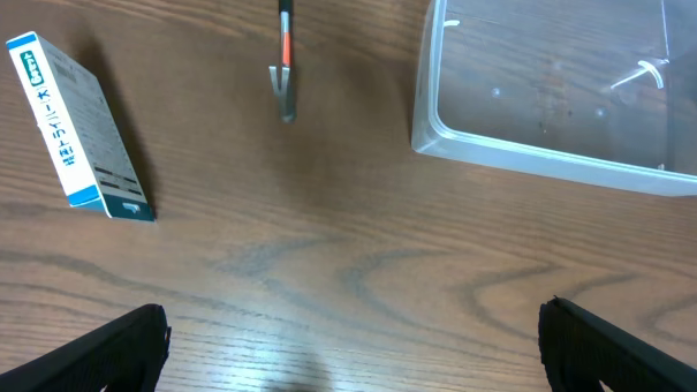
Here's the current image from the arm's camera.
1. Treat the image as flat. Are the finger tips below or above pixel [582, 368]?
above
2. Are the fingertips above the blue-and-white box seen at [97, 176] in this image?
no
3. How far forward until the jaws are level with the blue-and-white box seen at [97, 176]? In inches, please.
6.6
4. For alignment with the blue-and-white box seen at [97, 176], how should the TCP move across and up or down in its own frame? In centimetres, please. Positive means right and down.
[-18.2, 3.8]
